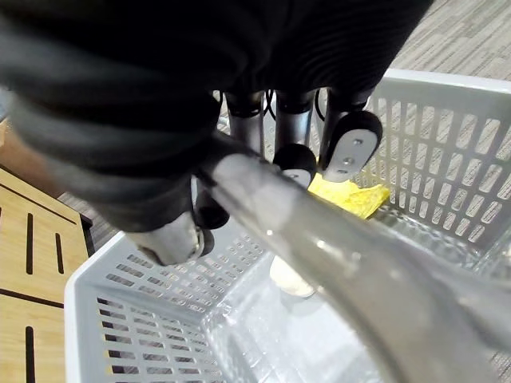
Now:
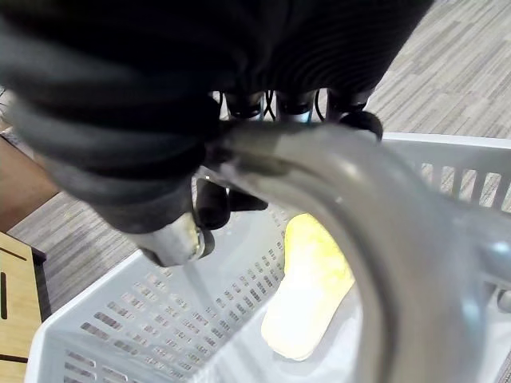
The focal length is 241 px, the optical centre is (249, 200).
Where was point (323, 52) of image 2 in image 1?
on the gripper
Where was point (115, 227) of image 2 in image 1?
on the gripper
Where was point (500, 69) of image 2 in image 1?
out of view
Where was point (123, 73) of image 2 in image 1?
on the gripper
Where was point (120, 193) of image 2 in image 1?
on the gripper
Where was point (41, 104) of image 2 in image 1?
on the gripper
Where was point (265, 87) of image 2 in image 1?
on the gripper
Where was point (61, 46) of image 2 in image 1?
on the gripper
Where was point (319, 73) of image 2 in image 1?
on the gripper
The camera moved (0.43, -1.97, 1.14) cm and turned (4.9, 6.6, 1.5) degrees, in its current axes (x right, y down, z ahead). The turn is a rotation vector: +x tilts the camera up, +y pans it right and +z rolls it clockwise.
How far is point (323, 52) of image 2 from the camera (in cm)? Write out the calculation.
In image 1: it moves with the camera, so can't triangulate
Depth ≈ 6.3 cm
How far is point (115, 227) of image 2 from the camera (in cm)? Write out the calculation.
In image 1: it moves with the camera, so can't triangulate
Depth ≈ 7.9 cm
